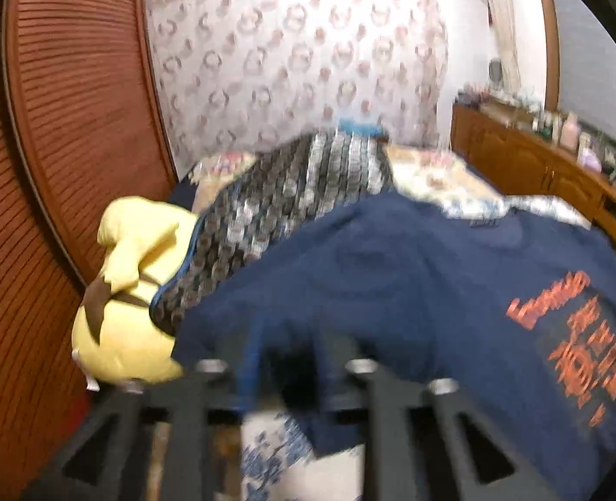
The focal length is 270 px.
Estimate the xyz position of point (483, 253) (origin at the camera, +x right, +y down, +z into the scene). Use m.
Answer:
(0.227, 0.005, 0.292)

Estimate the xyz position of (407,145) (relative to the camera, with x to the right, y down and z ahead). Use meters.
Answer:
(0.871, -0.888, 2.075)

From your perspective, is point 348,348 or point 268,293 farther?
point 268,293

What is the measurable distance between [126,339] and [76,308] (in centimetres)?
40.3

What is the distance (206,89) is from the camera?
169.9cm

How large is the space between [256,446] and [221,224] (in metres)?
0.193

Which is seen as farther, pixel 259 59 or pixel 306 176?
pixel 259 59

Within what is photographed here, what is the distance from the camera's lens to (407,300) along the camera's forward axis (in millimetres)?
171

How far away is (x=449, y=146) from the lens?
2124 millimetres

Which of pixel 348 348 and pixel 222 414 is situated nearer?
pixel 222 414

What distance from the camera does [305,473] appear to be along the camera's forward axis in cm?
14.2

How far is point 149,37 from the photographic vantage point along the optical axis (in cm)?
131.9

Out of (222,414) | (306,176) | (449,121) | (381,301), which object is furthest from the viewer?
(449,121)

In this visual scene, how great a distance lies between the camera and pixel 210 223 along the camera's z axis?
239 mm

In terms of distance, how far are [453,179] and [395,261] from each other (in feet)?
3.946

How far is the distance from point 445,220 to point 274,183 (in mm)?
234

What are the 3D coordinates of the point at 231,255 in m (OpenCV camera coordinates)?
(-0.065, 0.005, 0.223)

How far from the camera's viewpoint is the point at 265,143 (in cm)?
202.7

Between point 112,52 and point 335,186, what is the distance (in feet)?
3.190

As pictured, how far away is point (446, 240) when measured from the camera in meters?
0.302

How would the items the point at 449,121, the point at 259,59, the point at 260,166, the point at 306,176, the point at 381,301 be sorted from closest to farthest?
1. the point at 381,301
2. the point at 306,176
3. the point at 260,166
4. the point at 259,59
5. the point at 449,121

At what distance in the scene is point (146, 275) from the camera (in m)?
0.409

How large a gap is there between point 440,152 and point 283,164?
1.443m
